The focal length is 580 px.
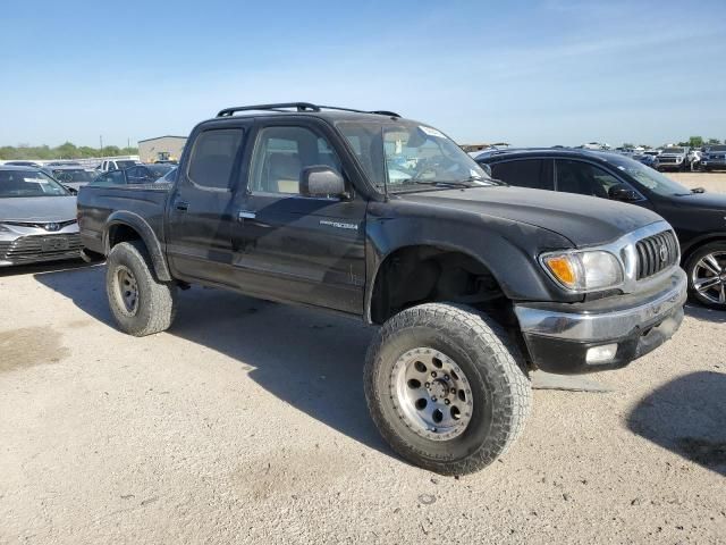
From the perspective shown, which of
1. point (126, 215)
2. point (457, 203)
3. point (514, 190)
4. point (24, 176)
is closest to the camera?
point (457, 203)

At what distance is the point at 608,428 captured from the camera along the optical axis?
348cm

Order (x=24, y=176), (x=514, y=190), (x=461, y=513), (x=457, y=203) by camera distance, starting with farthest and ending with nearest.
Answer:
(x=24, y=176) > (x=514, y=190) > (x=457, y=203) > (x=461, y=513)

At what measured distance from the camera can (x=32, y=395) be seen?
13.3 ft

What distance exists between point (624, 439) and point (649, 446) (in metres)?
0.13

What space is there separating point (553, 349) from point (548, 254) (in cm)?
45

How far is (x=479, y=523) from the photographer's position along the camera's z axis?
2639 mm

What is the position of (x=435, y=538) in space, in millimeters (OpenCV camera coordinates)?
(317, 1169, 2543)

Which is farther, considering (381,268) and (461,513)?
(381,268)

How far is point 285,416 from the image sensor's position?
12.2 feet

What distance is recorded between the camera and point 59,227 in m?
8.26

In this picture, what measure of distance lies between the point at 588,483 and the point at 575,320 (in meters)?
0.89

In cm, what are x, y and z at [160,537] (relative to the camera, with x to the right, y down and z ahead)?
(-90, 117, 256)

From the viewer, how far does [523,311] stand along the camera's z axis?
110 inches

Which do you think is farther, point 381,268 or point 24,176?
point 24,176

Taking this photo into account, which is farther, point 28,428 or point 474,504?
point 28,428

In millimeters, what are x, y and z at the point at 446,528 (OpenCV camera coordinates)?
(376, 1154, 2611)

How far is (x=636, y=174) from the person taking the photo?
6.41 m

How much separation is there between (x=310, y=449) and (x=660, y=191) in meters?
4.94

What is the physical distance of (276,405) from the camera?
12.7ft

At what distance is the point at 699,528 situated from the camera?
8.41 feet

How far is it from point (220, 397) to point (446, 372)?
5.77ft

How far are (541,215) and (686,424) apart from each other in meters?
1.64
